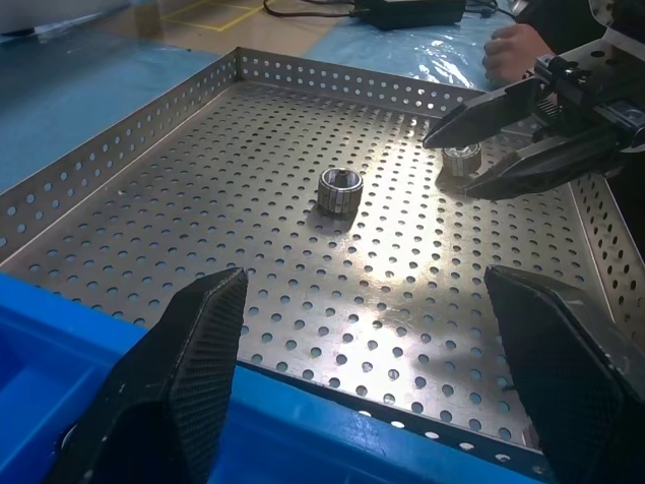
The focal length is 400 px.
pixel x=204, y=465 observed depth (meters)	0.071
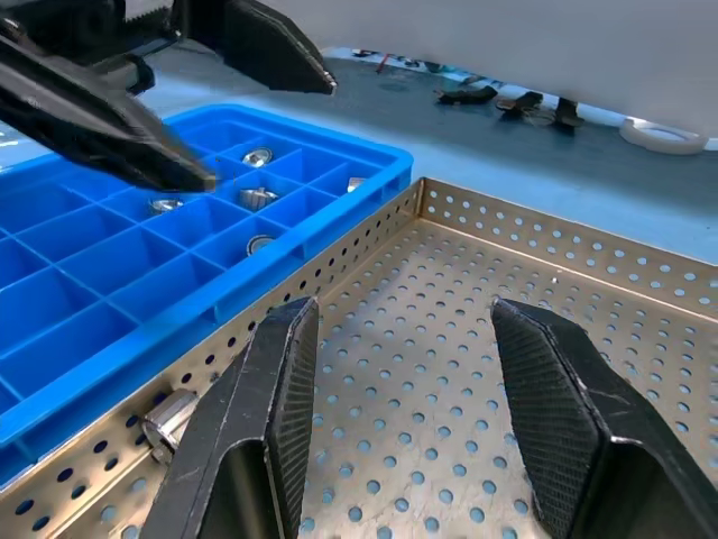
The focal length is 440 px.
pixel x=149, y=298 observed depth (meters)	0.267
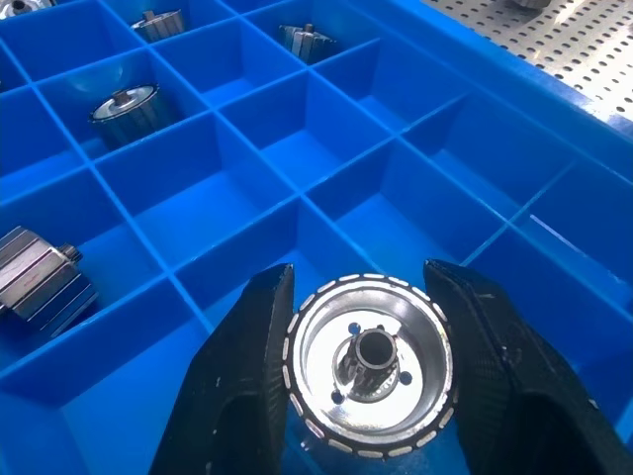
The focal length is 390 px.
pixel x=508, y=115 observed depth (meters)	0.168
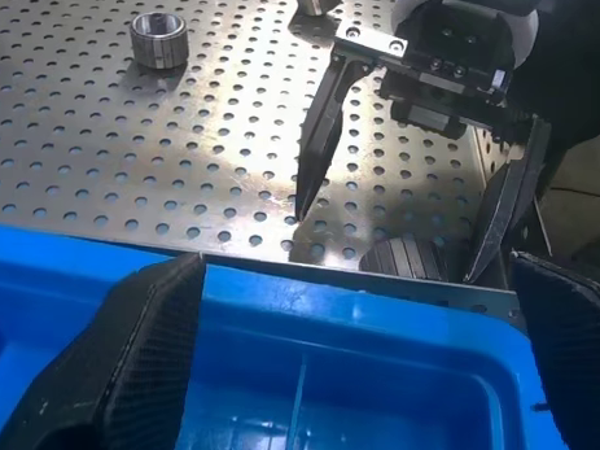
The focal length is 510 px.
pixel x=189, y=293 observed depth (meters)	0.093
